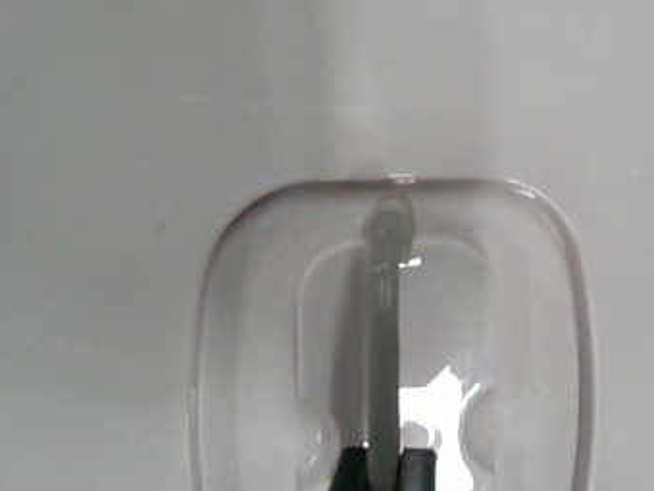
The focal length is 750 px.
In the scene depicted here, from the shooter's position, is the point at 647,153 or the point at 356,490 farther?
the point at 647,153

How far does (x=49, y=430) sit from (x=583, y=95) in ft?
0.478

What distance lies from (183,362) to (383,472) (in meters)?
0.057

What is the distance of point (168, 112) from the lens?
0.550ft

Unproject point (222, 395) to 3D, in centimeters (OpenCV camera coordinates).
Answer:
(-2.4, 3.6, 18.3)

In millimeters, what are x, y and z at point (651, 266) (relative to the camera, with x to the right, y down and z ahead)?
(81, 5, 177)

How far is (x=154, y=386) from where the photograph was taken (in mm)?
179

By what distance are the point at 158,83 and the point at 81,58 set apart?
0.016 meters

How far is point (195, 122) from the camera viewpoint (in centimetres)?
16.8

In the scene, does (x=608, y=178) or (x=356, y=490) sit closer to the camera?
(x=356, y=490)

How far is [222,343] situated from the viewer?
0.181 metres

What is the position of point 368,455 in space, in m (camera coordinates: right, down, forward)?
(0.009, 0.043, 0.152)

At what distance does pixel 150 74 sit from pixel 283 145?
0.104 feet

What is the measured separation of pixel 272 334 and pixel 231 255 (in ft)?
0.070

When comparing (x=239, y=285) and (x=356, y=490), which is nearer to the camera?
(x=356, y=490)

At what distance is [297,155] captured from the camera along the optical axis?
0.560 ft

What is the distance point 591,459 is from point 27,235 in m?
0.145

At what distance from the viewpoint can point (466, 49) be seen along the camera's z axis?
167 mm

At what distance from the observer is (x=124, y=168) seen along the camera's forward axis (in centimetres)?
17.0

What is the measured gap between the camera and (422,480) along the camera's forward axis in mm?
145

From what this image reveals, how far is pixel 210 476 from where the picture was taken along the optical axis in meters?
0.184
